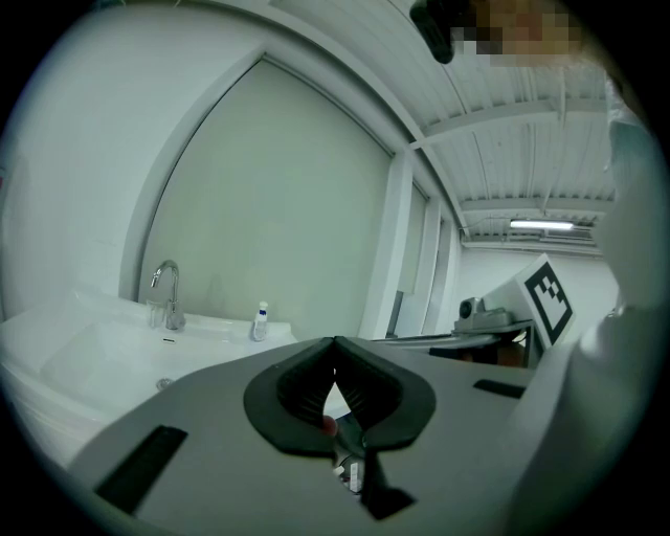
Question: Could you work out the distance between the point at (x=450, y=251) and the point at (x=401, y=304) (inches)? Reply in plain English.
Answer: The direct distance between the point at (x=450, y=251) and the point at (x=401, y=304) works out to 55.2 in.

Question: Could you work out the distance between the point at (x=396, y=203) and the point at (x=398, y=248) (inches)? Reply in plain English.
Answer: The direct distance between the point at (x=396, y=203) and the point at (x=398, y=248) works out to 16.5 in.

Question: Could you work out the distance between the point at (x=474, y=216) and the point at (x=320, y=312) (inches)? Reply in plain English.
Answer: The direct distance between the point at (x=474, y=216) and the point at (x=320, y=312) works out to 129.4 in.

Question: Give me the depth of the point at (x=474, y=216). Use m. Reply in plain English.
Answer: In camera coordinates, the point at (x=474, y=216) has a depth of 2.306 m.

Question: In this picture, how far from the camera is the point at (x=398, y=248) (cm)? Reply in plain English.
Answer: The point at (x=398, y=248) appears at a camera distance of 130.8 cm.

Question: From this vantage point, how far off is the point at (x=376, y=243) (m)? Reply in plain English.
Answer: Looking through the camera, the point at (x=376, y=243) is about 1.339 m away.

